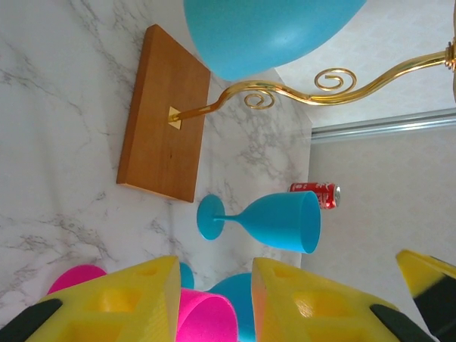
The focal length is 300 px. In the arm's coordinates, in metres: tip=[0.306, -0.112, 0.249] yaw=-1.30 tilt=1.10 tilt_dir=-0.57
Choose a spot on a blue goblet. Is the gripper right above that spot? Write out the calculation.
Blue goblet: pixel (283, 221)
Going straight down, the gripper lands: left of the picture
Offset right in the picture ≈ 0.278 m
Offset up in the picture ≈ 0.012 m
Picture right, in the arm's axes = (cos(yaw), sin(yaw)) = (cos(-1.30), sin(-1.30)) = (0.267, -0.964)
Picture up, in the arm's axes = (-sin(yaw), cos(yaw)) = (0.964, 0.267)
Move = offset right * picture right + offset up * picture up = 0.278 * (0.267, -0.964) + 0.012 * (0.964, 0.267) = (0.086, -0.265) m
New position = tip + move = (0.306, -0.112) + (0.086, -0.265) = (0.392, -0.377) m
Length of the move = sqrt(0.086^2 + (-0.265)^2) = 0.279 m
Lined up (within 0.02 m)? 0.279 >= 0.02, so no
